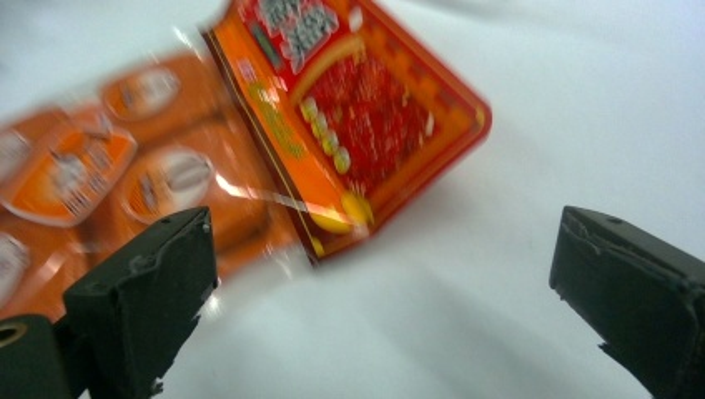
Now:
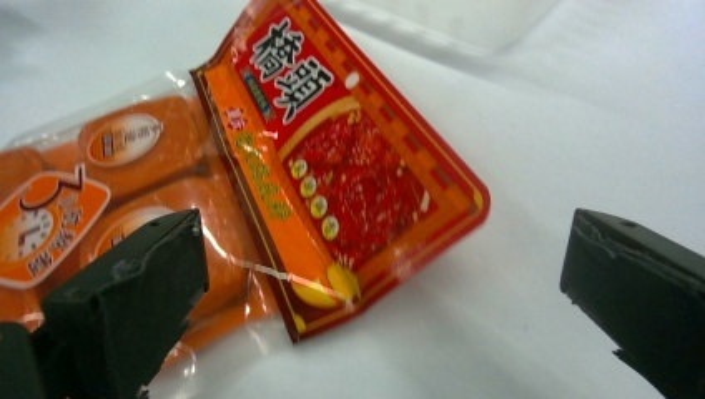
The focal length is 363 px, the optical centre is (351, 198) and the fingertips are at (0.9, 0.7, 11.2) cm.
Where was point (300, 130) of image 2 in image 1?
[309, 76]
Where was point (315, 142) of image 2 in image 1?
[324, 86]
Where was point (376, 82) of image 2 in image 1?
[379, 21]
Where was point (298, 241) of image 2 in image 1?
[313, 176]
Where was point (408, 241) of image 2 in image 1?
[415, 165]
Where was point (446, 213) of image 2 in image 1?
[450, 134]
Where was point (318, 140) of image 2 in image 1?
[327, 84]
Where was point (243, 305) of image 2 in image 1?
[265, 236]
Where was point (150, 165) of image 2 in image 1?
[170, 116]
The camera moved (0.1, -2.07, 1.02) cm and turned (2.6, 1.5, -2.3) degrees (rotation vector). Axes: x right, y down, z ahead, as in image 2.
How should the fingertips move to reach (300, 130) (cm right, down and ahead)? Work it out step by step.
In image 1: (309, 76)
Lens distortion: small
Without the rotation = (309, 76) rotated by (-2.6, -1.5, 2.3) degrees = (305, 92)
Shift in y = 92 - 130 = -38 px
Pixels from centre = 92 - 198 = -106 px
Depth = (focal length · move down - pixels from centre · move ahead) / shift = (363 · (-2.07) - (-106) · 1.02) / (-38) = (-751.41 - (-108.12)) / (-38) = -643.29 / (-38) = 16.9 cm
Right of the camera = (x - centre x) · depth / focal length = (300 - 351) · 16.9 / 363 = -2.4 cm
Down from the camera = (y - centre y) · depth / focal length = (130 - 198) · 16.9 / 363 = -3.2 cm
Offset = (right, down, depth) - fingertips = (-2.4, -3.2, 16.9) - (0.9, 0.7, 11.2) = (-3.3, -3.9, 5.7) cm
Between the fingers? no
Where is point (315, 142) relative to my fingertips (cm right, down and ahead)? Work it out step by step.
In image 1: (324, 86)
Lens distortion: small
Without the rotation = (324, 86) rotated by (-2.6, -1.5, 2.3) degrees = (319, 102)
Shift in y = 102 - 142 = -40 px
Pixels from centre = 102 - 198 = -96 px
Depth = (focal length · move down - pixels from centre · move ahead) / shift = (363 · (-2.07) - (-96) · 1.02) / (-40) = (-751.41 - (-97.92)) / (-40) = -653.49 / (-40) = 16.3 cm
Right of the camera = (x - centre x) · depth / focal length = (315 - 351) · 16.3 / 363 = -1.6 cm
Down from the camera = (y - centre y) · depth / focal length = (142 - 198) · 16.3 / 363 = -2.5 cm
Offset = (right, down, depth) - fingertips = (-1.6, -2.5, 16.3) - (0.9, 0.7, 11.2) = (-2.5, -3.2, 5.1) cm
Between the fingers? no
